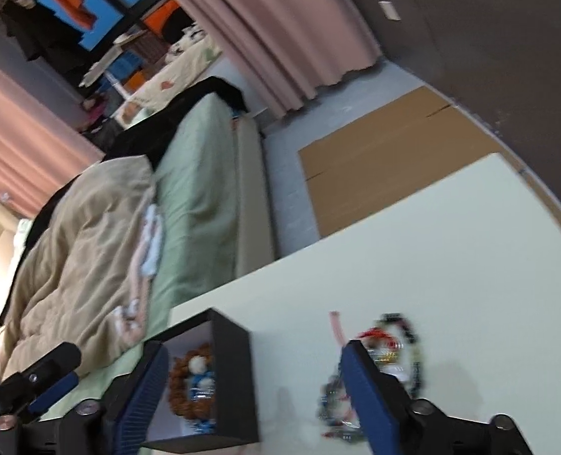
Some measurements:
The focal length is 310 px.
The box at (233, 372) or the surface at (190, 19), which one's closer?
the box at (233, 372)

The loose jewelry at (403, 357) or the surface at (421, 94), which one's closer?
the loose jewelry at (403, 357)

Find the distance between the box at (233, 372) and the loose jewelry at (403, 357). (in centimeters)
13.8 cm

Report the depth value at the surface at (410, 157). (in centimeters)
95.2 cm

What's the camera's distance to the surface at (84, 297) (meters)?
0.460 m

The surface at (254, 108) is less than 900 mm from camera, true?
no

